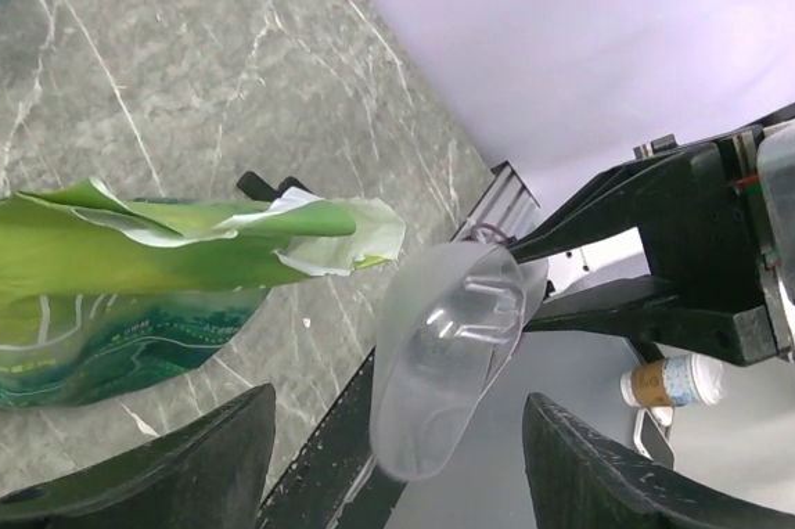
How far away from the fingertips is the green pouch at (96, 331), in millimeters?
It's 203 mm.
